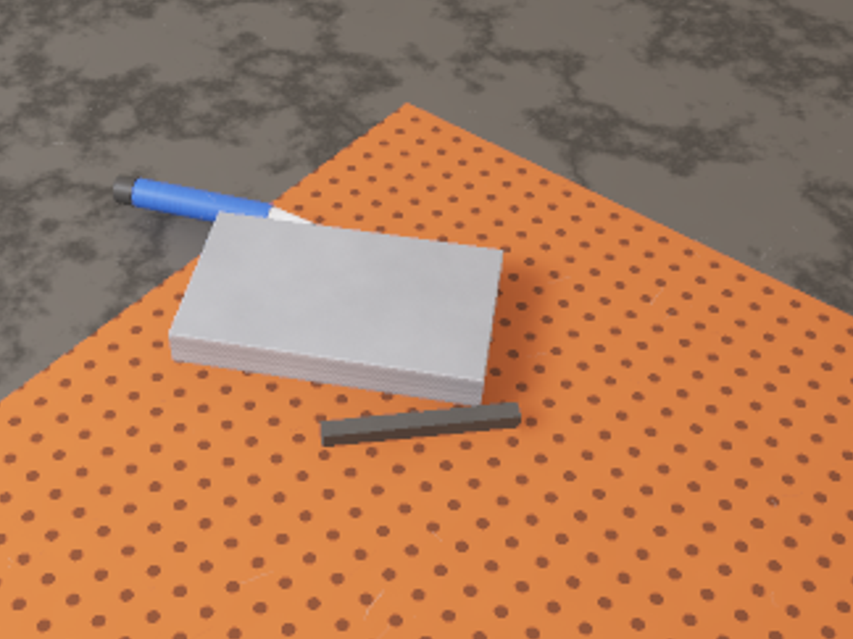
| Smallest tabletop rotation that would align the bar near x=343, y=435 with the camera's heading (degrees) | 76 |
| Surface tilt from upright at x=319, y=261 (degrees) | 90 |
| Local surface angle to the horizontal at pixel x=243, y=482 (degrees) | 0 |
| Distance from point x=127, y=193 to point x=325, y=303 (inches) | 6.5 |
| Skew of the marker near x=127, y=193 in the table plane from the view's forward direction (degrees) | 80 |
